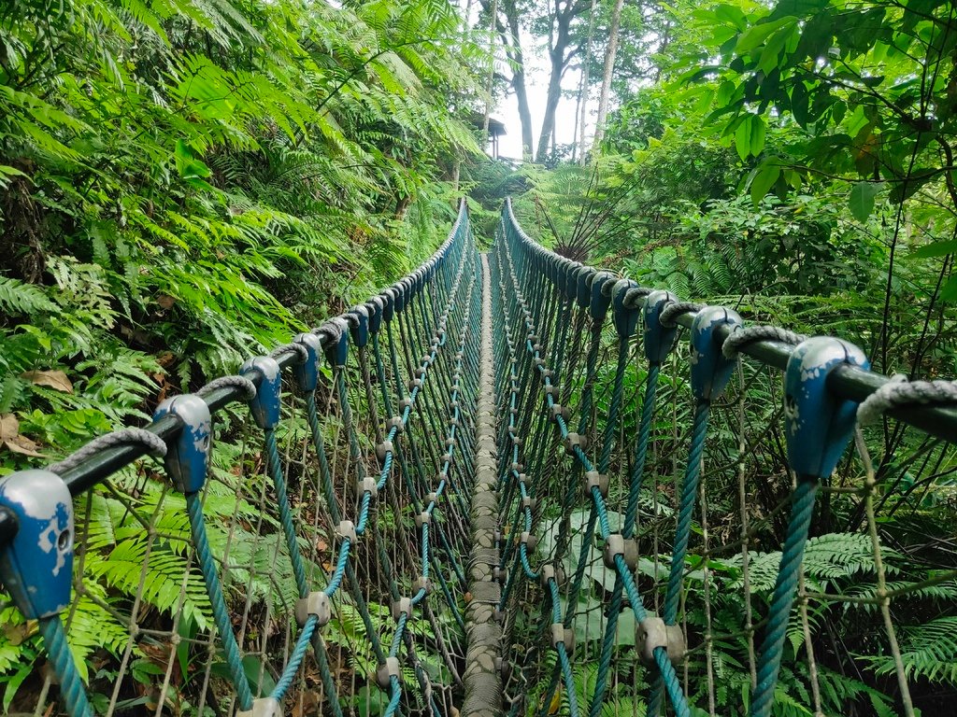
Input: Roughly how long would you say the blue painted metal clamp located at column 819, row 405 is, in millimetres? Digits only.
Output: 105
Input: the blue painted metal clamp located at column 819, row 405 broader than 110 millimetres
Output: nope
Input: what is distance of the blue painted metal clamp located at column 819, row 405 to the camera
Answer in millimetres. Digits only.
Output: 496
